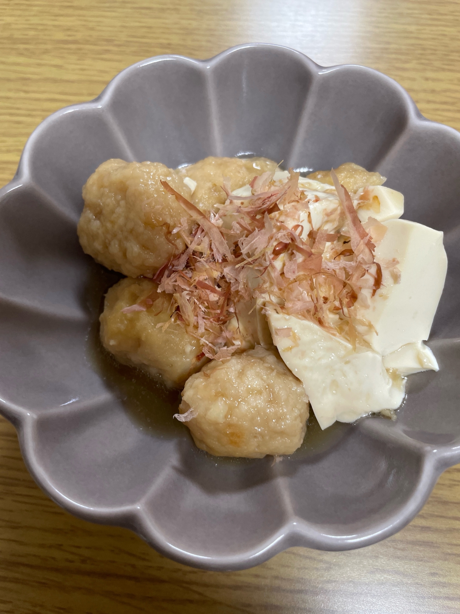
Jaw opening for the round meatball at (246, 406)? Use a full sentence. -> To grasp the round meatball at (246, 406), the gripper must open about 3.6cm.
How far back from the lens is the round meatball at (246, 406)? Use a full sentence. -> In camera coordinates, the round meatball at (246, 406) has a depth of 14.6cm.
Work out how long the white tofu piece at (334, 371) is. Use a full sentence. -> At its longest, the white tofu piece at (334, 371) measures roughly 4.7cm.
